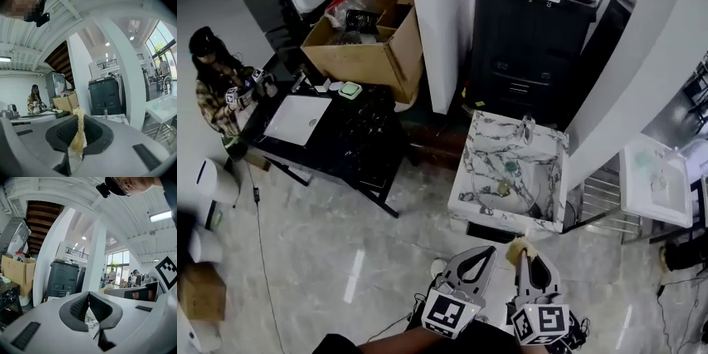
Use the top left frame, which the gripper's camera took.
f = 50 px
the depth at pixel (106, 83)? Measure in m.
I'd say 0.915m.

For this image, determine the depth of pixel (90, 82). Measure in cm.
Pixel (90, 82) sits about 95.8cm away.

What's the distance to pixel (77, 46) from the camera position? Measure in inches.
Pixel (77, 46) sits about 55.3in away.

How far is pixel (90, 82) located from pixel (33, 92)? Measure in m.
Looks like 1.619m.

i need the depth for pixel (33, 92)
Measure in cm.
104.0cm, roughly.

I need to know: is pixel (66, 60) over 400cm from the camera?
no

